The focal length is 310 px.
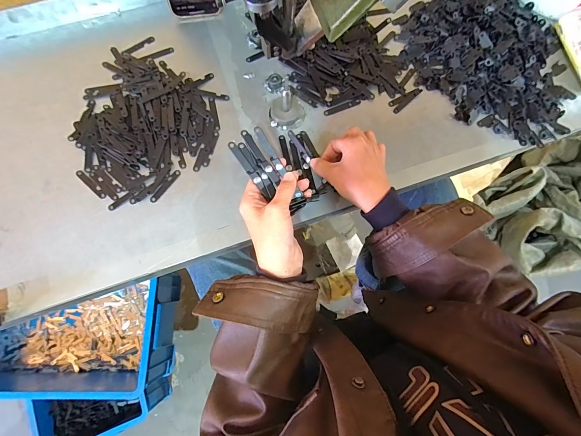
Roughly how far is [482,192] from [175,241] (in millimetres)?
1201

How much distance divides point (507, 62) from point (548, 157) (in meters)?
0.942

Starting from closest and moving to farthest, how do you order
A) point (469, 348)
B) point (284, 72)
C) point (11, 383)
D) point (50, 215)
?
point (469, 348) → point (50, 215) → point (284, 72) → point (11, 383)

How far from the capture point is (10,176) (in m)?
0.398

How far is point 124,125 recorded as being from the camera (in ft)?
1.346

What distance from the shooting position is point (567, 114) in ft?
1.454

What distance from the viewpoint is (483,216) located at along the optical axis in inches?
12.10

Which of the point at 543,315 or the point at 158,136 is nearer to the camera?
the point at 543,315

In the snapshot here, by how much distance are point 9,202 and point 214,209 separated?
25.8 cm

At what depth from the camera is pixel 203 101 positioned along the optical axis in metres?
0.430

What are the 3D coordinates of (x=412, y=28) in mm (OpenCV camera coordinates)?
(184, -285, 470)

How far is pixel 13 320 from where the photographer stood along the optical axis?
1.180 ft

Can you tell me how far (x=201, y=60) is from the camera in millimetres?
451

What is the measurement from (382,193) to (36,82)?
495 millimetres

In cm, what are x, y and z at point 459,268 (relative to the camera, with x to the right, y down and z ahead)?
(16.4, 4.9, 30.2)

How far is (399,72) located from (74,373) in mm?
1098

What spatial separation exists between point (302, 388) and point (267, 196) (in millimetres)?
199

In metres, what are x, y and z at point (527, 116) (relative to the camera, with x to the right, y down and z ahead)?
(0.334, -0.143, 0.440)

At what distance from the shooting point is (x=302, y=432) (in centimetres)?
22.9

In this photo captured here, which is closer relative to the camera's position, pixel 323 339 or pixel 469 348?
pixel 469 348

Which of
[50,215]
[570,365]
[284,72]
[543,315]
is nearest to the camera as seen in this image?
[570,365]

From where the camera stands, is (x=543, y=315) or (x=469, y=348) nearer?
(x=469, y=348)

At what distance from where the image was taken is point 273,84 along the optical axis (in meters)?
0.440
